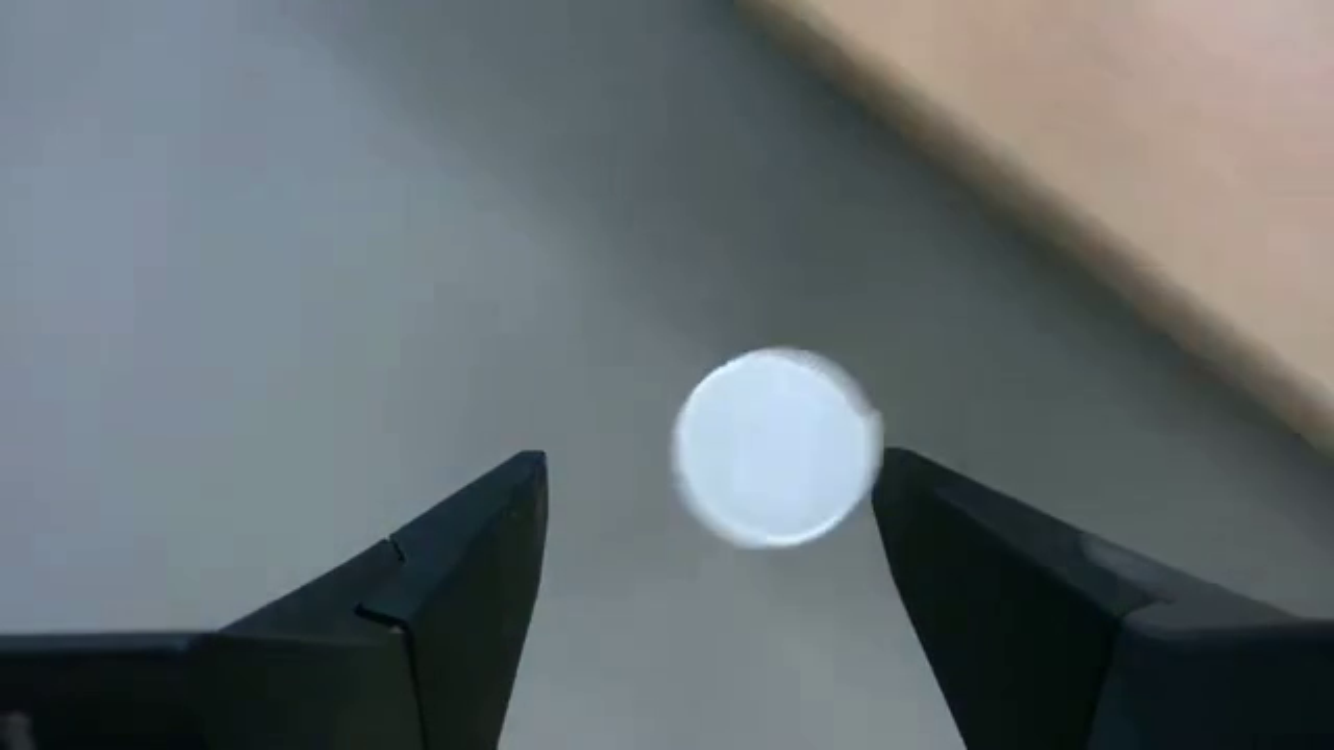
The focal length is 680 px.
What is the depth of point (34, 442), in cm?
18.1
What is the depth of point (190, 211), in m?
0.171
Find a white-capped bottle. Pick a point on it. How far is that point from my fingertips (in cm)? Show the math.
Where the fingertips would meet: pixel (725, 488), depth ≈ 10.9 cm
White-capped bottle: pixel (776, 446), depth ≈ 9.0 cm
Forward = object depth - fingertip depth = 9.0 - 10.9 = -1.9 cm
Right of the fingertips ≈ 0.5 cm
Down from the fingertips ≈ -0.9 cm
Distance = √(forward² + right² + down²) = √((-1.9)² + 0.5² + (-0.9)²) = 2.2 cm
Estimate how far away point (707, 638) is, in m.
0.152
